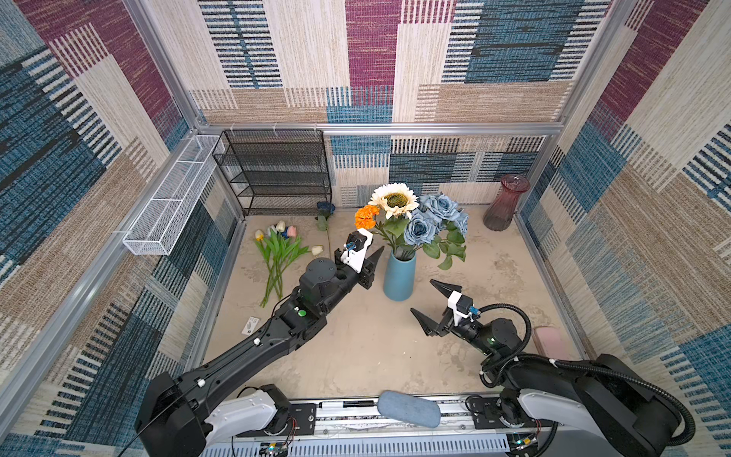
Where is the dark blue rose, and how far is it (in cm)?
(327, 206), 117.4 cm
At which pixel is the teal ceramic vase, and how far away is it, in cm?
(399, 277), 84.3 cm
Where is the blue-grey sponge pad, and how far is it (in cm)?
(392, 405), 74.0 cm
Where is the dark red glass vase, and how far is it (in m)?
(498, 213), 1.105 m
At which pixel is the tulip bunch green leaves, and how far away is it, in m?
(283, 245), 1.073 m
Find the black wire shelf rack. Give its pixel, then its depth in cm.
(271, 172), 113.0 cm
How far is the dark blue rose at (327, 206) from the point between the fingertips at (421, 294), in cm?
59.3
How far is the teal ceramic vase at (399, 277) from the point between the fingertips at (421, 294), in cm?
11.3
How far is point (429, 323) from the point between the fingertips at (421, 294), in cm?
8.3
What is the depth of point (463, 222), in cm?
70.9
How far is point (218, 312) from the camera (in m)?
0.948
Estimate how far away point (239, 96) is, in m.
0.890
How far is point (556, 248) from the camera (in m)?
1.050
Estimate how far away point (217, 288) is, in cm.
104.5
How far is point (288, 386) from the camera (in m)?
0.800
